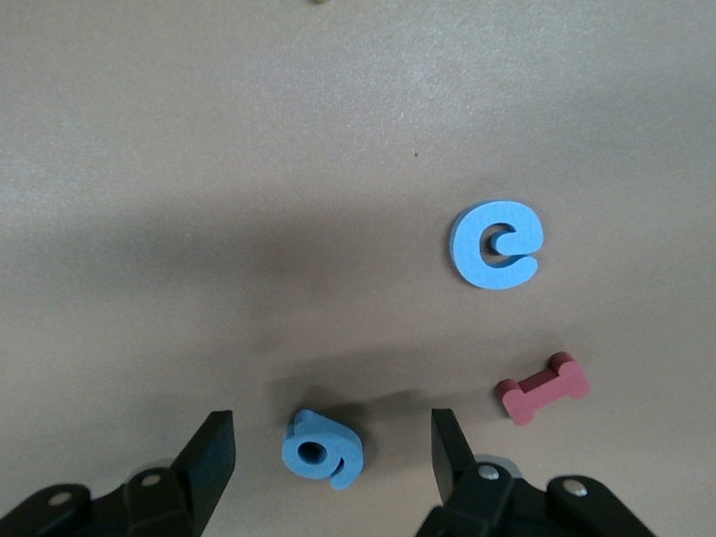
camera range to the blue e-shaped foam letter at (498, 244): 150 millimetres
farther of the point at (55, 158) and the small blue curly foam letter at (322, 450): the small blue curly foam letter at (322, 450)
the point at (176, 76) range from camera: 141 millimetres
the blue e-shaped foam letter at (498, 244) / the small blue curly foam letter at (322, 450) distance: 107 millimetres
Distance (the point at (311, 83), the point at (55, 158)): 91 millimetres
the point at (547, 169) distance to camera: 151 millimetres
farther from viewpoint the point at (153, 91) vs the point at (167, 449): the point at (167, 449)
straight-line distance the point at (167, 449) to the point at (226, 102): 137 millimetres
